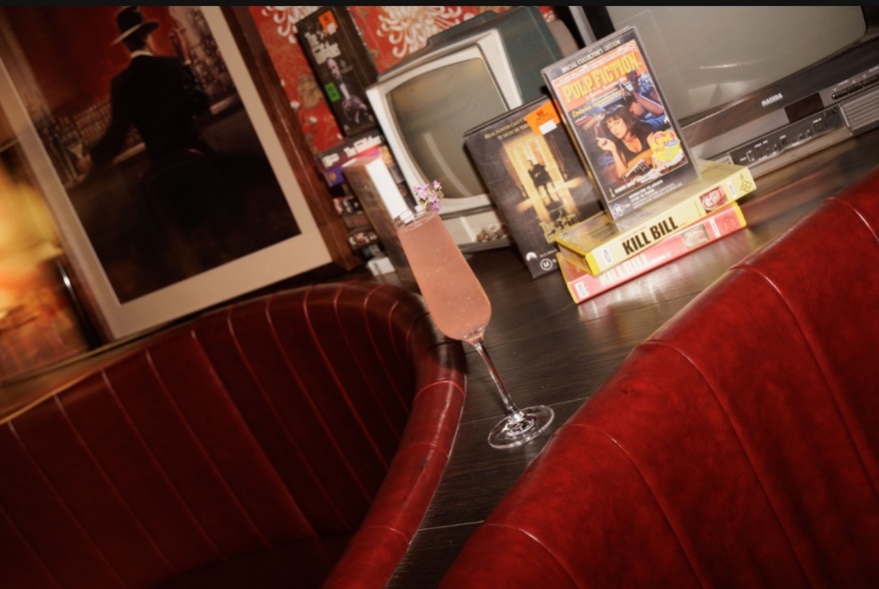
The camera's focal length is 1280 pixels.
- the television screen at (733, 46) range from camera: 1504 millimeters
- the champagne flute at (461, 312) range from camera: 1170 millimeters
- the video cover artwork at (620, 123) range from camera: 1400 millimeters
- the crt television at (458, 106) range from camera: 1626 millimeters
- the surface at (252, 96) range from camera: 2075 millimeters
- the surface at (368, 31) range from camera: 1948 millimeters
